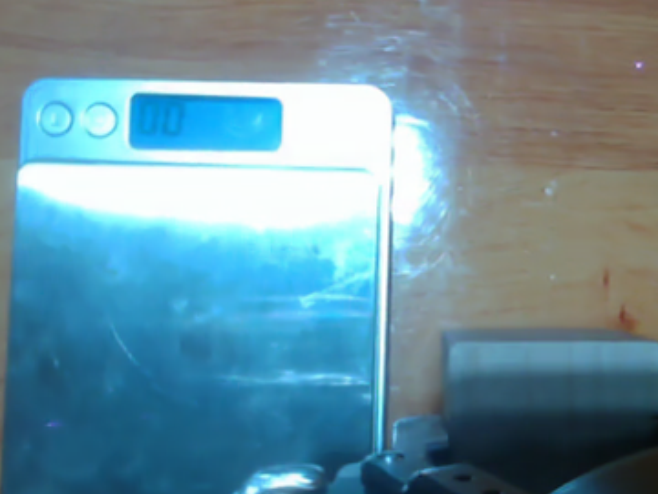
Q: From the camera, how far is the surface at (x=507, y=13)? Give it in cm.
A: Roughly 24.2 cm.
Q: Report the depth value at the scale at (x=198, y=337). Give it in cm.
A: Roughly 23.4 cm.
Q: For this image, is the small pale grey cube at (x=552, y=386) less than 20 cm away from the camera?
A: Yes.
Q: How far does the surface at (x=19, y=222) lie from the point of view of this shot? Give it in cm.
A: Roughly 24.2 cm.
